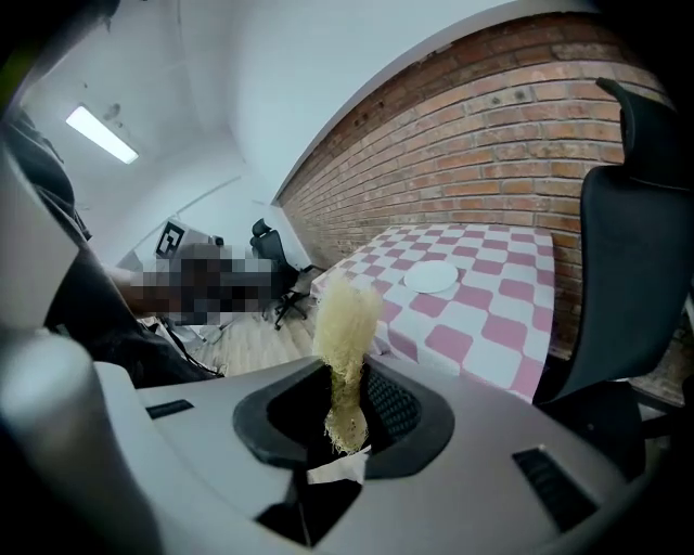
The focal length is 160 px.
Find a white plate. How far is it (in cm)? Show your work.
Location: (432, 278)
Edges: (403, 276), (457, 276)
Span in pixels = 457 - 403 = 54 px
Actual span ≈ 15.5 cm
Distance from the camera = focal length * actual span / span in pixels = 160 * 15.5 / 54 = 45.9 cm
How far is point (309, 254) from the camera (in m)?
2.983
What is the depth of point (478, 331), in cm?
25.5
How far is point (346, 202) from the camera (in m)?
1.212
